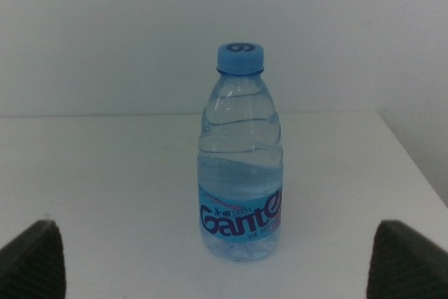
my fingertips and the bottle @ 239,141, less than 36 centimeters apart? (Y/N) Y
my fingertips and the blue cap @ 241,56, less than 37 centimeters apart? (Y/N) Y
